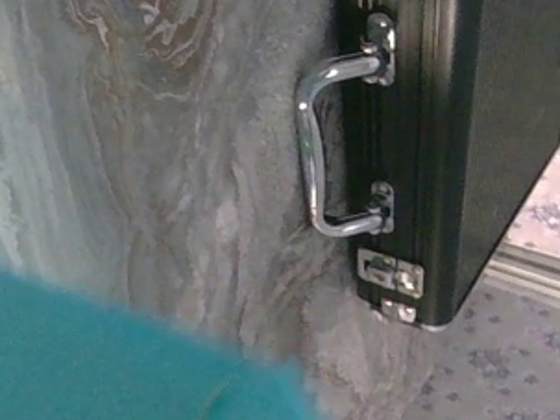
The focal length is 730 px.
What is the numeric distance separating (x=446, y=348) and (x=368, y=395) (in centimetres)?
31.6

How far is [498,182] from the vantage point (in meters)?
0.443

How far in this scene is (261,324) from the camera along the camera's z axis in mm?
386

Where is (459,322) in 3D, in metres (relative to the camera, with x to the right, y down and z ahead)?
(0.216, 0.139, 0.910)

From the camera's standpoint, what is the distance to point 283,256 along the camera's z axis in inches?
15.21

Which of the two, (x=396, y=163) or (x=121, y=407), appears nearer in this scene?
(x=121, y=407)

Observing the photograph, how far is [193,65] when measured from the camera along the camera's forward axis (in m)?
0.274

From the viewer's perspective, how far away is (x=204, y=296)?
1.074 ft

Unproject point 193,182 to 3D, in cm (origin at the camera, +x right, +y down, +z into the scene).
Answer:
(-3.5, -1.1, 29.5)

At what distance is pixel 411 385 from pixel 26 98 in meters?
0.575

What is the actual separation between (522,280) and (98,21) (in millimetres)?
796

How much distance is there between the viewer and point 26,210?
8.65 inches

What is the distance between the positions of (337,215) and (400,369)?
0.278 meters

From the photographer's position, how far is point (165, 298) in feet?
0.986

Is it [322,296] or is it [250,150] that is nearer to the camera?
[250,150]

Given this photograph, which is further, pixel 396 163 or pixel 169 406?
pixel 396 163

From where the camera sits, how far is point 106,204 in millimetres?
252
